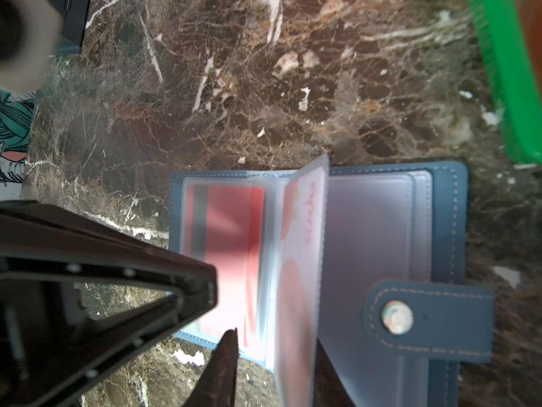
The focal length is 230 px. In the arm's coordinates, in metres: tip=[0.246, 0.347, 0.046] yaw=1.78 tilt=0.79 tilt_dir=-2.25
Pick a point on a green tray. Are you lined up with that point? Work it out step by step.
Green tray: pixel (532, 144)
Where the gripper would land, going straight down: (300, 317)
Gap right in the picture: about 0.078 m
Gap up in the picture: about 0.060 m
Picture right, in the arm's axes = (cos(yaw), sin(yaw)) = (cos(1.78), sin(1.78)) = (-0.208, 0.978)
Picture up, in the arm's axes = (-sin(yaw), cos(yaw)) = (-0.978, -0.208)
Move = gap right * picture right + gap up * picture up = 0.078 * (-0.208, 0.978) + 0.060 * (-0.978, -0.208) = (-0.075, 0.064) m
Target = tip + move = (0.246, 0.347) + (-0.075, 0.064) = (0.171, 0.411) m
Length of the move = sqrt((-0.075)^2 + 0.064^2) = 0.099 m
Lined up (within 0.02 m)? 0.099 >= 0.02, so no
